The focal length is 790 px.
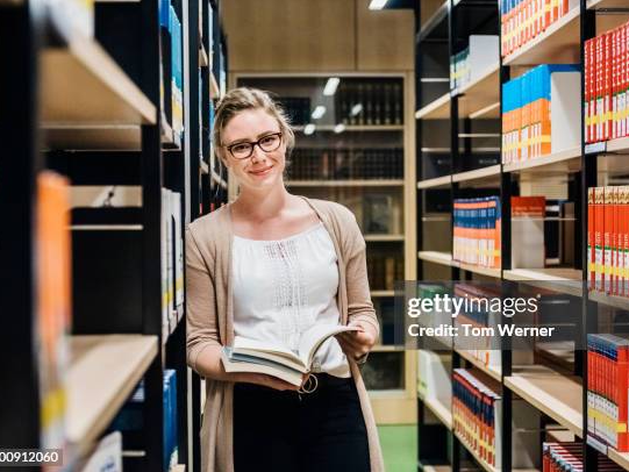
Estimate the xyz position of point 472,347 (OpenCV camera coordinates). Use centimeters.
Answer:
(75, 53, 375)

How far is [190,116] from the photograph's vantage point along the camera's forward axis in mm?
2567

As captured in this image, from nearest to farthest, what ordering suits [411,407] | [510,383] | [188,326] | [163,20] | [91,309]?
1. [91,309]
2. [163,20]
3. [188,326]
4. [510,383]
5. [411,407]

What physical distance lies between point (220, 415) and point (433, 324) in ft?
9.18

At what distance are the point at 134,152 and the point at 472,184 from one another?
9.14 feet

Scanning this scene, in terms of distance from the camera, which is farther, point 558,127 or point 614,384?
point 558,127

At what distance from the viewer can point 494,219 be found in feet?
10.9

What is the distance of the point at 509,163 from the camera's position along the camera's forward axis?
307cm

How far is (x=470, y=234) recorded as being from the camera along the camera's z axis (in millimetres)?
3666

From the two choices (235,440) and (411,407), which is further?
(411,407)

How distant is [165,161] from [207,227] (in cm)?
23

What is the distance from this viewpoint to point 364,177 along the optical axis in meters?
5.76

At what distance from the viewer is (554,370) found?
3.29 metres

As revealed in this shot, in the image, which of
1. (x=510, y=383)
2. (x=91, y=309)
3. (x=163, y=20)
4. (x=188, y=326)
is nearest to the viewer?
(x=91, y=309)

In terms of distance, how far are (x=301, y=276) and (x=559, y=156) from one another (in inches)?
38.8

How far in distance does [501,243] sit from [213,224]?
4.84ft

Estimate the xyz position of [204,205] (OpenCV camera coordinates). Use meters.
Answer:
(-0.44, -0.12, 3.15)

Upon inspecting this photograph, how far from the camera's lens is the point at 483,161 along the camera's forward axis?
4.49 meters

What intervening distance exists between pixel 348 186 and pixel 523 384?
2.97 metres

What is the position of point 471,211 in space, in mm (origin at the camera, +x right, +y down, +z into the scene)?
(732, -117, 3668)

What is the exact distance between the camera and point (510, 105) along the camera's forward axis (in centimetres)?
313

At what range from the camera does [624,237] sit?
7.01 feet

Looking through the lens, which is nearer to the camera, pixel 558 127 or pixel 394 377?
pixel 558 127
